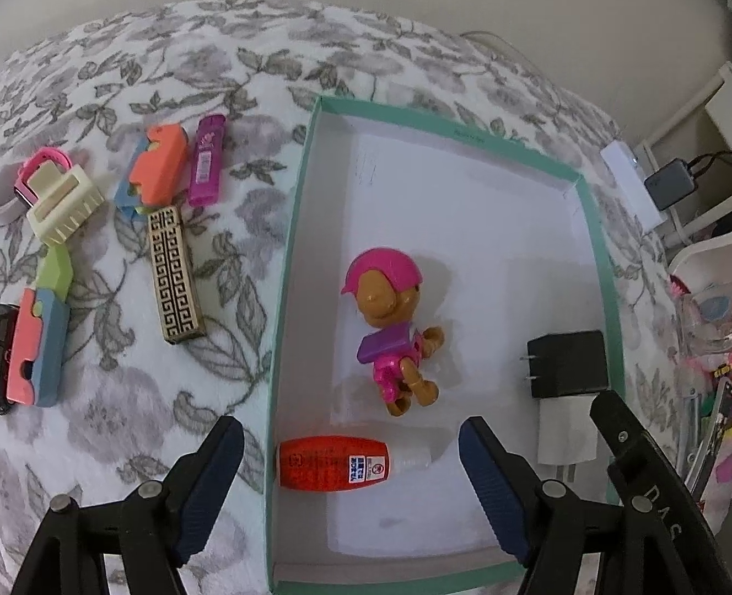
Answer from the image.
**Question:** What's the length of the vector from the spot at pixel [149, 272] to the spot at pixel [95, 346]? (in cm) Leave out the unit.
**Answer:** 5.6

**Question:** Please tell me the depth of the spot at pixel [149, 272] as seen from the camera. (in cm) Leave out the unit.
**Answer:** 17.1

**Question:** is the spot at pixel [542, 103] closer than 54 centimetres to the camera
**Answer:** Yes

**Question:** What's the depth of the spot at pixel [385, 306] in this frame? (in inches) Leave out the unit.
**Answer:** 6.0

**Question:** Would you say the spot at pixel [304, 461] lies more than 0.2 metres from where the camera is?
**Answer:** No

